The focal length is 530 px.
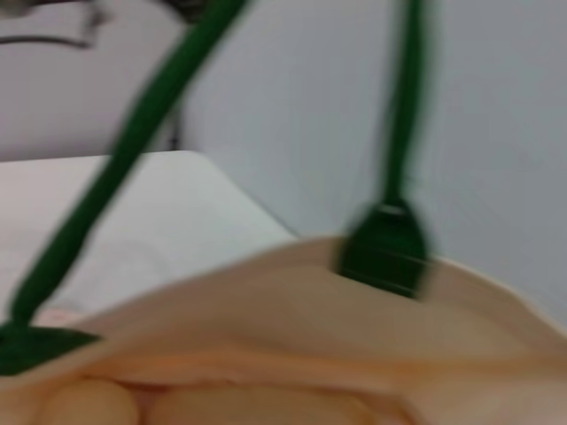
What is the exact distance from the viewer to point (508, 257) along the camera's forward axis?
1.289 feet

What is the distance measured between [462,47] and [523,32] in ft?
0.158

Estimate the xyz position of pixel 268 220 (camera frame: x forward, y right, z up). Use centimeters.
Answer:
(61.7, -2.4, -0.8)

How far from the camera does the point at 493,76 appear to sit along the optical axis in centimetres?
38.6

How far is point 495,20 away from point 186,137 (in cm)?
49.9

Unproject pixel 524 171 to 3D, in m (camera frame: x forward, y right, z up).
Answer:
(0.376, 0.163, 0.030)

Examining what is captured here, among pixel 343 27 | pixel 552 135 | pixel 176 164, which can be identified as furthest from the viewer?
pixel 176 164

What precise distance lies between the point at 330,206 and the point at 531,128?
0.221m

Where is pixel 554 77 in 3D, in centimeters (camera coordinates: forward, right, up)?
(35.2, 17.2, 8.9)

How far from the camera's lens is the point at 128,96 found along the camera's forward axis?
0.742m

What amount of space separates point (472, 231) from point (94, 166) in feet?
1.499

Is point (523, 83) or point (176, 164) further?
point (176, 164)

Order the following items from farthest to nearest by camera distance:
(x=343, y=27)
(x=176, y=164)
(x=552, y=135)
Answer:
(x=176, y=164), (x=343, y=27), (x=552, y=135)

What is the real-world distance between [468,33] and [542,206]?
138 mm

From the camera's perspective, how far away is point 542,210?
14.51 inches

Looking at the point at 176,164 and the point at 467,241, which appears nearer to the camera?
the point at 467,241

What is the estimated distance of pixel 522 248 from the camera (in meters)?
0.384

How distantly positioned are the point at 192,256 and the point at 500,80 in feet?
1.032

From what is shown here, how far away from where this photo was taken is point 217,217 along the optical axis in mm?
603

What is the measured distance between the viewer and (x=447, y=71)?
41.6cm

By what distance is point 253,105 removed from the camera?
0.633m

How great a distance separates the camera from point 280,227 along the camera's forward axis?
24.04 inches
